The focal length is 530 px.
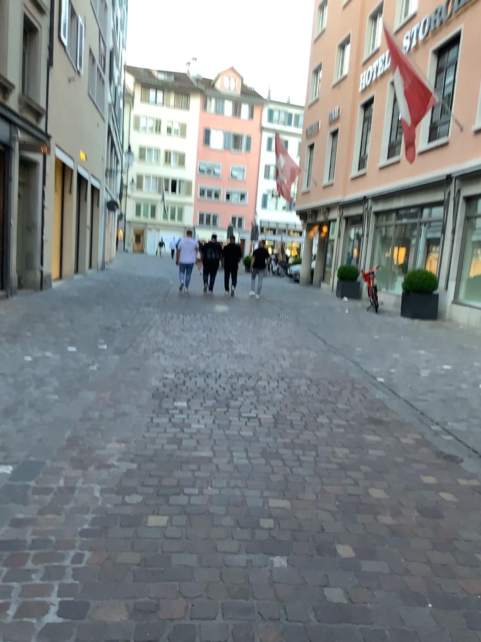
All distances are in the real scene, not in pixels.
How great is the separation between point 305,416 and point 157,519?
195 centimetres

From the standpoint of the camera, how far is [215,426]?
3756 mm

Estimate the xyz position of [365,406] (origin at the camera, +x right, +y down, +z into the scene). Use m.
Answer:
(1.09, 0.80, 4.61)

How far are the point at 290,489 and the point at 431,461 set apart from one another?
3.62ft

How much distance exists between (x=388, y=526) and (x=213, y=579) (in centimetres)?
92

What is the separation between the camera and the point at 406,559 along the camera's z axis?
7.28 ft

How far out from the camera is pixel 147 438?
11.3ft

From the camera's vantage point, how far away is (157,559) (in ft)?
6.91

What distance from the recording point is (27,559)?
206 centimetres

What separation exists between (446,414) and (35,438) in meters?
3.24

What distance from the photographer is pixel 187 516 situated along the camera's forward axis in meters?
2.45

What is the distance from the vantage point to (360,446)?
3.58 metres

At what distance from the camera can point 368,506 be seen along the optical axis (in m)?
2.67

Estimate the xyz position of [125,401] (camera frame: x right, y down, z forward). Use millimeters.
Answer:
(-909, 694, 4238)

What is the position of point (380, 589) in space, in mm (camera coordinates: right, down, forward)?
(532, 1036, 2006)

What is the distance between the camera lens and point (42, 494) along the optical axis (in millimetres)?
2619
